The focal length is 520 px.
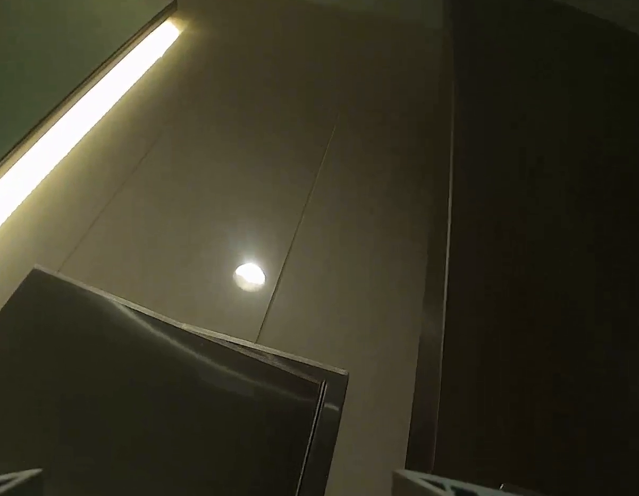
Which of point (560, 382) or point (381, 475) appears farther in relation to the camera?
point (381, 475)

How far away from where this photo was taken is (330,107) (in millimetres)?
1119

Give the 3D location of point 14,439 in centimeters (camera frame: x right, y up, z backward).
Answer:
(-31.0, -19.1, -46.0)

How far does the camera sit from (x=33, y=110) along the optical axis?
866 millimetres

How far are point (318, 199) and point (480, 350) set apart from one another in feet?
1.764

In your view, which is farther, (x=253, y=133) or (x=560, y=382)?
(x=253, y=133)

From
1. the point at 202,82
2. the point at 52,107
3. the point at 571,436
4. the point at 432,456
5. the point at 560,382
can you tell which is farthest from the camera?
the point at 202,82

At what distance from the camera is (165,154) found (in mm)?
919

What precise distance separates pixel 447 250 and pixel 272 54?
0.955 metres

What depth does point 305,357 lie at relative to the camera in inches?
25.58

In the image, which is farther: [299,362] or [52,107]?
[52,107]

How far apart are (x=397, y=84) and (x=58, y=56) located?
742 millimetres

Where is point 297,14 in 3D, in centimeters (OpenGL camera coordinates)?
(-5.0, 64.4, -148.2)

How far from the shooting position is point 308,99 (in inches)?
44.56

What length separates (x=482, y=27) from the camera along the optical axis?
90.2cm

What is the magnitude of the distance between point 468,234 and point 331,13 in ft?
4.020

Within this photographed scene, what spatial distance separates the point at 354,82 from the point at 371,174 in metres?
0.350

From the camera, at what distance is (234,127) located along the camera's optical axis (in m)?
1.011

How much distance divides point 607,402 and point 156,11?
1.250 meters

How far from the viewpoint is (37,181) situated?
0.809 metres

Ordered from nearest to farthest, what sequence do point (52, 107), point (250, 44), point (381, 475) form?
point (381, 475), point (52, 107), point (250, 44)

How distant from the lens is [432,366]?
0.389 m

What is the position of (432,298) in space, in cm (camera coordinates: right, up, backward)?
(9.9, -4.2, -45.9)
